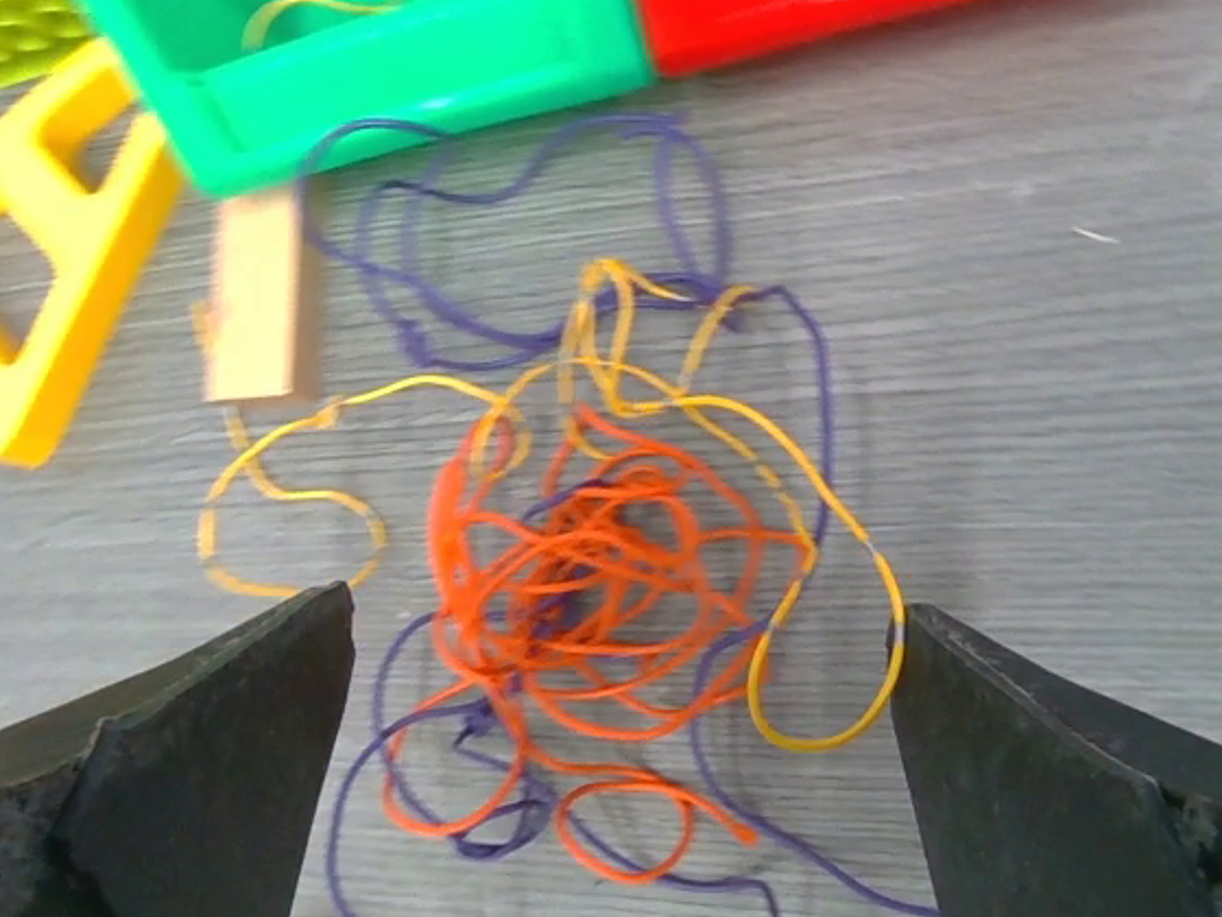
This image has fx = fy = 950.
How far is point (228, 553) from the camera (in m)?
0.256
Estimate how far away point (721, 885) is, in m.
0.208
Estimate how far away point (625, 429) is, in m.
0.228
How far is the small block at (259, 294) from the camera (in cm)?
25.3
